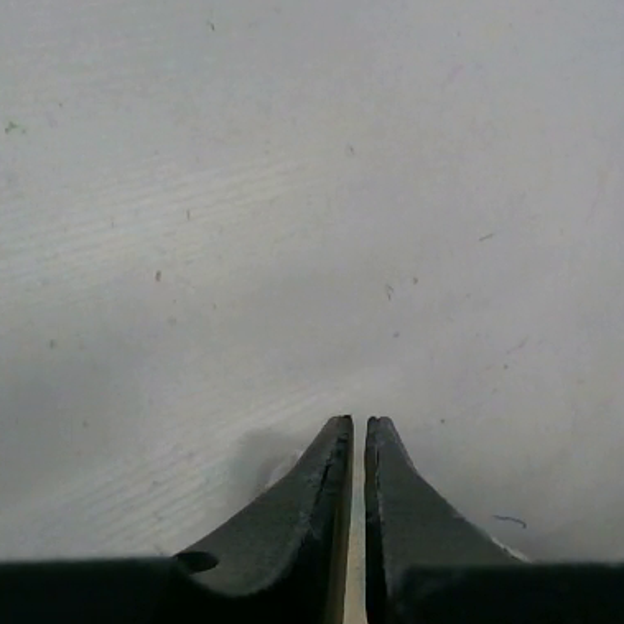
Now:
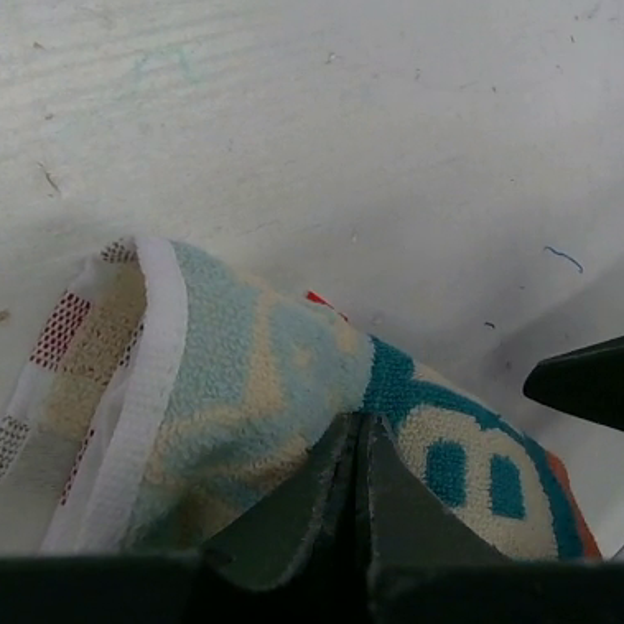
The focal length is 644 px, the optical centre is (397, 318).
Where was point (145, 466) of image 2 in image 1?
out of view
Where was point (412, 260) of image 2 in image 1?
hidden
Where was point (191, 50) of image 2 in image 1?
[237, 461]
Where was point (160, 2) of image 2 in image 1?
[219, 440]
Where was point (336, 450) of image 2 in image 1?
on the gripper
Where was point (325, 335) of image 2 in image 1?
out of view
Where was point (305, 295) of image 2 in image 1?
hidden
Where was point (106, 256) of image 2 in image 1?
hidden
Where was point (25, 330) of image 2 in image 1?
out of view
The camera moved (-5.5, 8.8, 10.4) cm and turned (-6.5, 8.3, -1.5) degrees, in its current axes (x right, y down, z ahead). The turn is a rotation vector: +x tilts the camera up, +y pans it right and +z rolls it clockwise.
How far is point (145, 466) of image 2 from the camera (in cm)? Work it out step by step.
Same point in image 1: out of view, so can't triangulate
Depth by eye ≈ 9.9 cm
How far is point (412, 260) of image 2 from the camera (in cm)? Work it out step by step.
Same point in image 1: hidden, so can't triangulate
Depth by eye ≈ 19.1 cm
